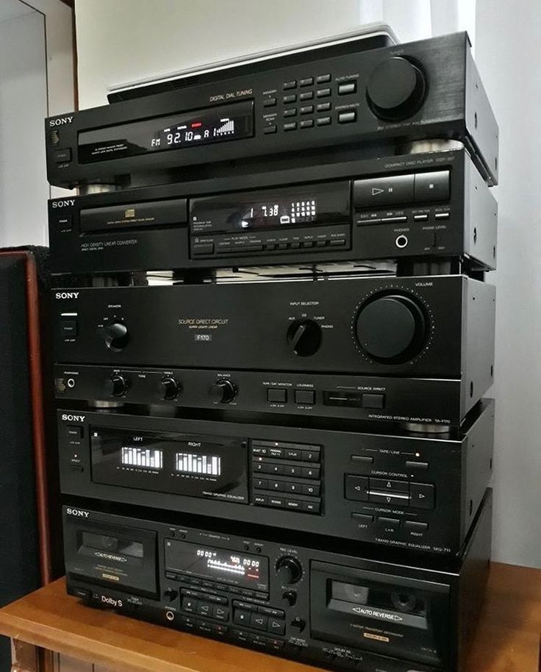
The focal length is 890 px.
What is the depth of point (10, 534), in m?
1.054
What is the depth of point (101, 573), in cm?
97.0
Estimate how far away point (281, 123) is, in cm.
85.5
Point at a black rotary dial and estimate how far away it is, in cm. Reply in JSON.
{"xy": [392, 328], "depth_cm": 79.6}
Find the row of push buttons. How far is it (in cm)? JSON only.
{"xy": [389, 492], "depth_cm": 81.5}
